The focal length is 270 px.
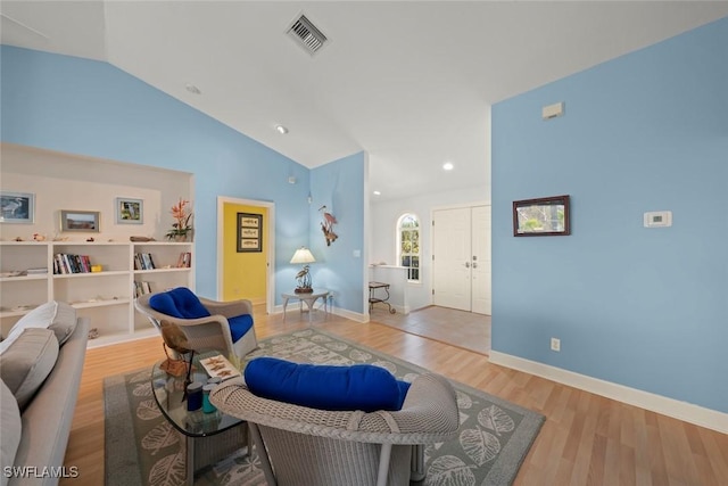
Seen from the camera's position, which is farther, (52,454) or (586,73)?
(586,73)

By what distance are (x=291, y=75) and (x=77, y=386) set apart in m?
3.10

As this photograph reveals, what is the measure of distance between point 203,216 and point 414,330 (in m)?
3.58

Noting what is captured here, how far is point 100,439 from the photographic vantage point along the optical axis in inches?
67.7

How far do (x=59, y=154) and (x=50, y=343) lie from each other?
10.5 ft

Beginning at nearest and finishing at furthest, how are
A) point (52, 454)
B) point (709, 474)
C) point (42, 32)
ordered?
point (52, 454) < point (709, 474) < point (42, 32)

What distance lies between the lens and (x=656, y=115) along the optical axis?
205cm

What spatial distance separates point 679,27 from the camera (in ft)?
6.34

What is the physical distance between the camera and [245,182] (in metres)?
4.60

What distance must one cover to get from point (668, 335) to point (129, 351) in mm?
5117

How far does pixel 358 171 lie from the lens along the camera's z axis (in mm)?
4441

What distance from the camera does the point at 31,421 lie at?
2.94ft

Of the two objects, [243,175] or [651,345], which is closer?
[651,345]

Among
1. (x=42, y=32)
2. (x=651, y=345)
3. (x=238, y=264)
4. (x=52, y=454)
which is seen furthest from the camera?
(x=238, y=264)

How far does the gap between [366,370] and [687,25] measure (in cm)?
314

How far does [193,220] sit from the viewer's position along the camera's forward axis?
4.05 metres

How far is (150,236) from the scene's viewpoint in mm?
3855

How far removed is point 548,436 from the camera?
176 cm

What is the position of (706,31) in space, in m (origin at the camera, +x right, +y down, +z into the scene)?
(2.36, -1.46, 1.88)

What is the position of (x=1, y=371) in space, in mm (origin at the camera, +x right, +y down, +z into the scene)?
(-1284, 456, 970)

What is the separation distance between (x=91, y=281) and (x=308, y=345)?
9.54ft

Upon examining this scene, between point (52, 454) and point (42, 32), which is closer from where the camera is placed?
point (52, 454)

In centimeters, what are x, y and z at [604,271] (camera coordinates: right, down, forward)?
(198, 23, 225)
